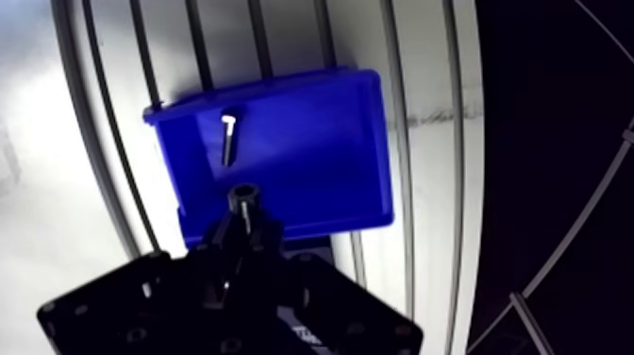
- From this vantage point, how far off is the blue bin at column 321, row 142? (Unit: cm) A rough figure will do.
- Approx. 29 cm.
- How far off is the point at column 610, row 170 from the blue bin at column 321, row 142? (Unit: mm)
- Approx. 1661 mm.
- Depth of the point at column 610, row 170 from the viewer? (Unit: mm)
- Approx. 1244 mm.
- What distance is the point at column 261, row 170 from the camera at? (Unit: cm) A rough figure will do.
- Approx. 30 cm.
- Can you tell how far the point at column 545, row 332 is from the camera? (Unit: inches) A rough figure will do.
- Approx. 62 in.
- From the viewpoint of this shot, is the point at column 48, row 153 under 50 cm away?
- Yes.
